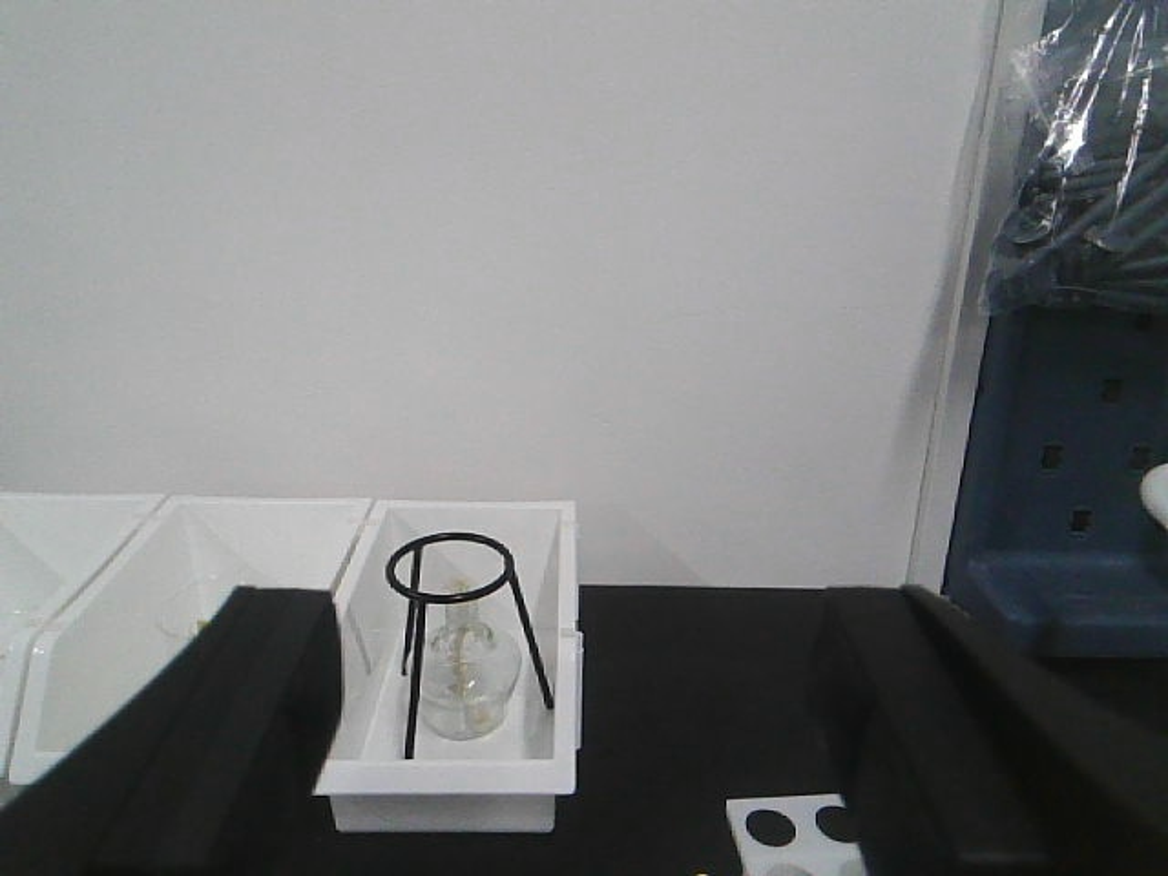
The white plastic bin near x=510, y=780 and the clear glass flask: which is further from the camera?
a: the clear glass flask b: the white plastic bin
a
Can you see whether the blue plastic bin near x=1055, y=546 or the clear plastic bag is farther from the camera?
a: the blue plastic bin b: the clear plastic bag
a
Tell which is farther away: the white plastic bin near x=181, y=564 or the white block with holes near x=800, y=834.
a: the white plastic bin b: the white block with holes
a
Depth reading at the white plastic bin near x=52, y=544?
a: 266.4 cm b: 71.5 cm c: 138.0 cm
b
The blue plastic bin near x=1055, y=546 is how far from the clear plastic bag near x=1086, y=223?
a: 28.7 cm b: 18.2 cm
a
